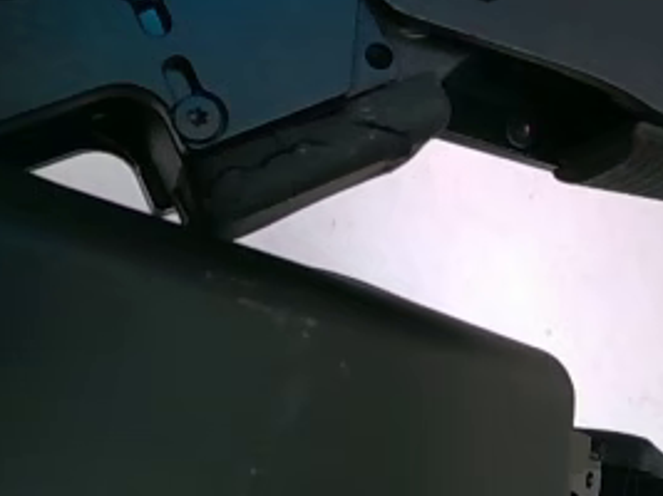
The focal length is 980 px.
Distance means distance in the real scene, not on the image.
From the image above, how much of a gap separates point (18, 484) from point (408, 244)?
241mm

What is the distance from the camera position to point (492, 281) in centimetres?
32.9

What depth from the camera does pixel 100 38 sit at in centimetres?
7.9

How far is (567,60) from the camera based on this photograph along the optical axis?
88 mm

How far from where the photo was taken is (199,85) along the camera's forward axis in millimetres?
81

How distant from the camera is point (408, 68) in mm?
88

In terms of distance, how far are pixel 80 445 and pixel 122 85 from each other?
29 millimetres

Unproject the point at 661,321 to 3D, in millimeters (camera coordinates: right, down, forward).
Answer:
(146, 33, 425)

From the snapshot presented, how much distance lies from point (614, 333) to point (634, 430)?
3.9cm

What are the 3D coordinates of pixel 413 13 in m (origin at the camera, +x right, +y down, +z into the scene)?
(0.007, -0.021, 0.085)

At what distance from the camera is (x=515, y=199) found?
1.138 feet

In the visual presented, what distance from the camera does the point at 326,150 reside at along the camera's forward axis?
0.086 m

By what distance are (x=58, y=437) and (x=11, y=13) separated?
34mm

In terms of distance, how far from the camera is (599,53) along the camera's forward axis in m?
0.088

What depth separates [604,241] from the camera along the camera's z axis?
15.58 inches

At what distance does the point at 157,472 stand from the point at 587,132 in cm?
5.4

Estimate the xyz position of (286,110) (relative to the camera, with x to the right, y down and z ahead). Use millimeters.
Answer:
(-4, -12, 83)

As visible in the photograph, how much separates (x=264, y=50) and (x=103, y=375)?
0.104 feet
